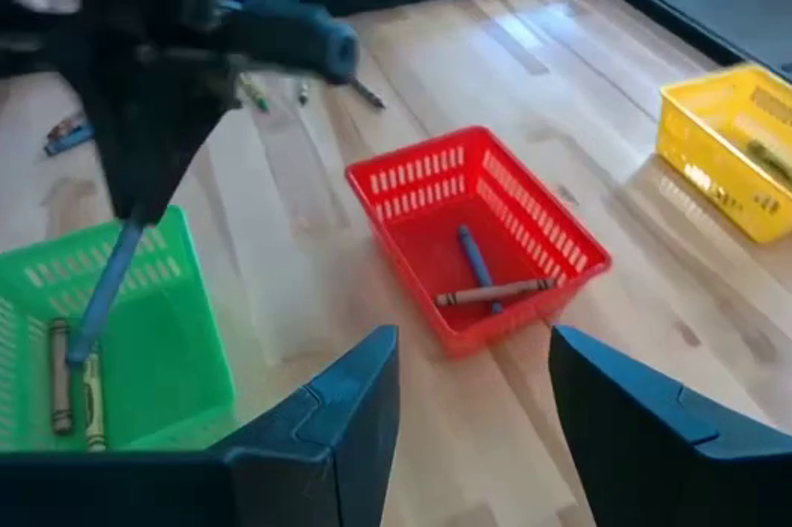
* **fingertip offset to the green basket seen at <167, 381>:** left: 7 in, down: 4 in, forward: 6 in
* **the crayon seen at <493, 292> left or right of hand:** right
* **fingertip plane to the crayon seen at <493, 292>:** 8 in
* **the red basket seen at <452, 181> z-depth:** 15 in
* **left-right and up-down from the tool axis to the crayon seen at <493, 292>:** right: 1 in, down: 3 in
